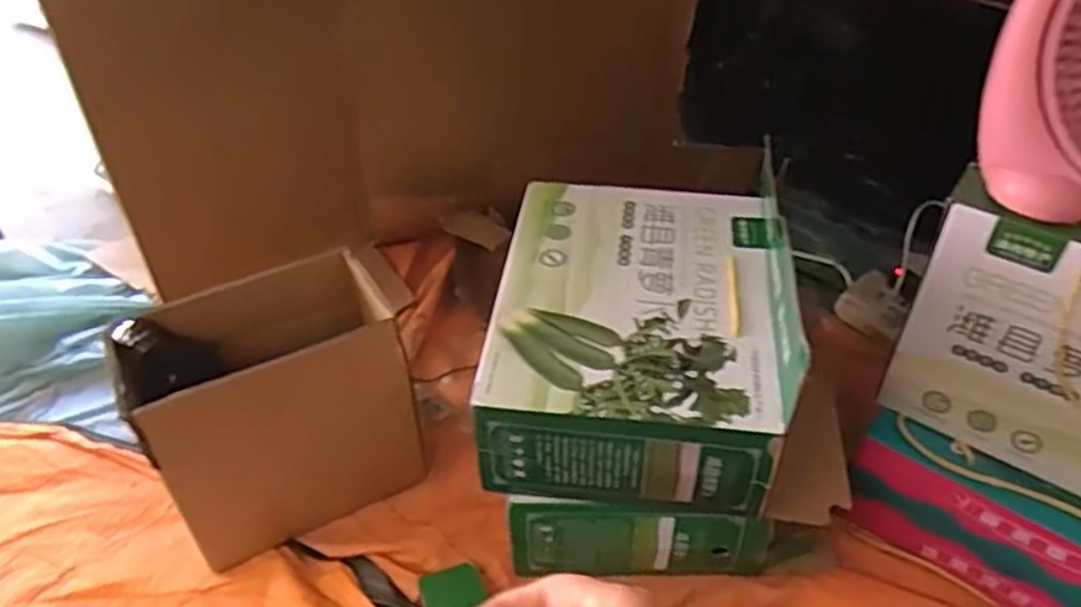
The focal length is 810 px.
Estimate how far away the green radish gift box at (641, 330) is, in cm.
85.3
